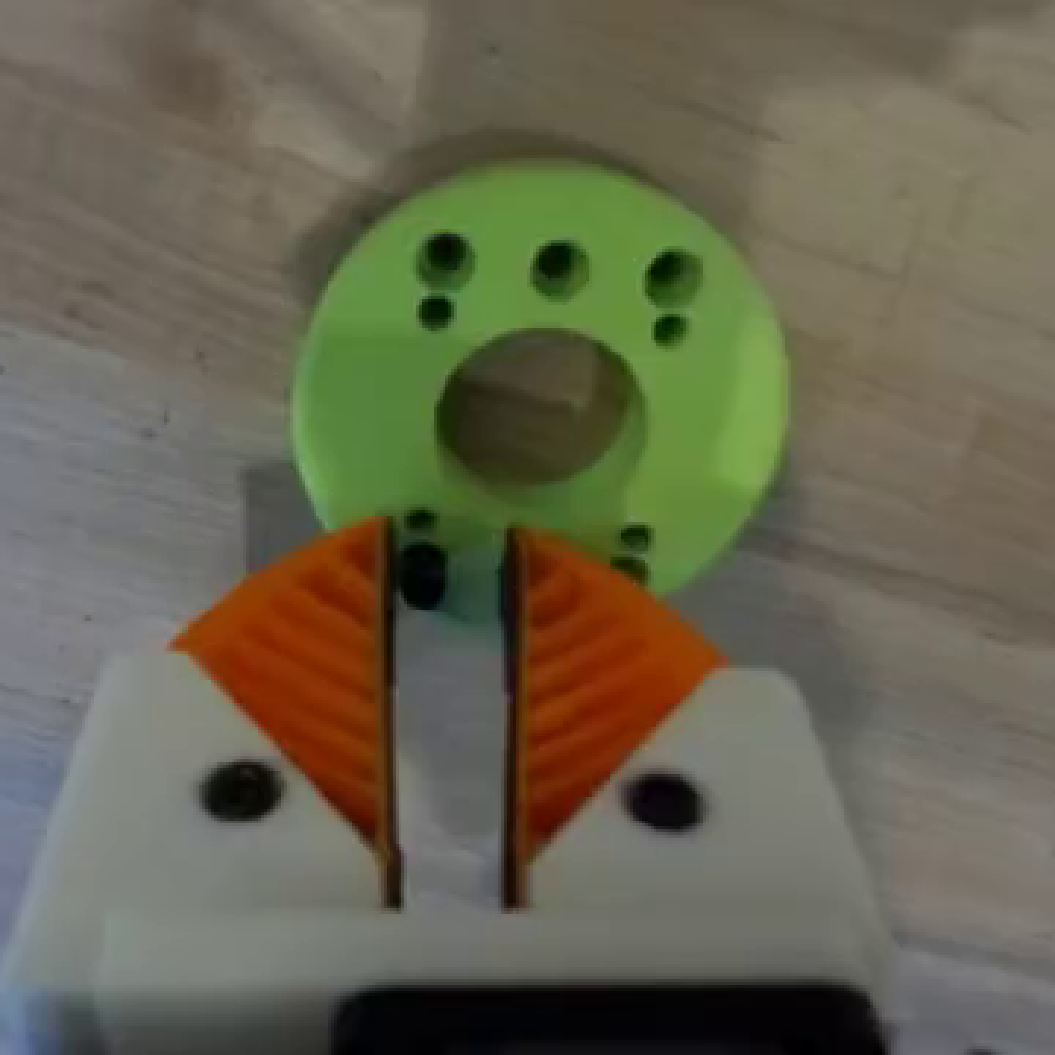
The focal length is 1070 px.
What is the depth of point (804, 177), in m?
0.194
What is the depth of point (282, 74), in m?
0.185
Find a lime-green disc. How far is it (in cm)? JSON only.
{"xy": [716, 382], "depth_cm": 18.7}
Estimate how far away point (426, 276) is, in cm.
18.1
